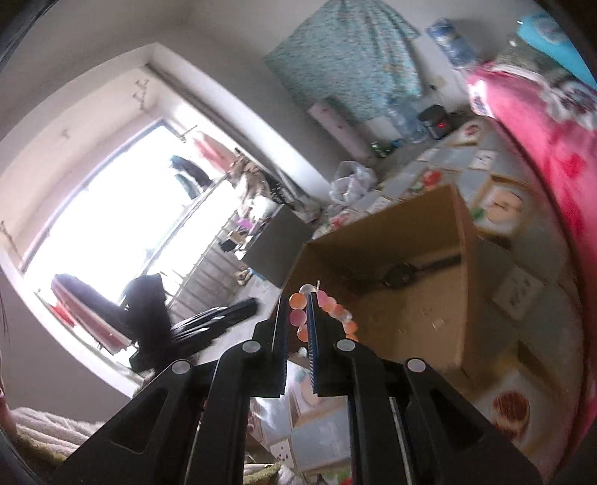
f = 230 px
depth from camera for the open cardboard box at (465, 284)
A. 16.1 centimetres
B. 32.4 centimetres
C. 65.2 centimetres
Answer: A.
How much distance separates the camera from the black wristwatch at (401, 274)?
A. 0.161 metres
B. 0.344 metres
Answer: B.
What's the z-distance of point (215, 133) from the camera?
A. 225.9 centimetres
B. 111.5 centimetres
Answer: A.
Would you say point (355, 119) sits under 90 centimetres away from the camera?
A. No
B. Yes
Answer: A.
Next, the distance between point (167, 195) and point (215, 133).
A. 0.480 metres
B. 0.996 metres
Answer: B.
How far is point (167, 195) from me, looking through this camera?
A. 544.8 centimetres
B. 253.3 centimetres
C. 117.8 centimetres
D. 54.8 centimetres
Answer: B.
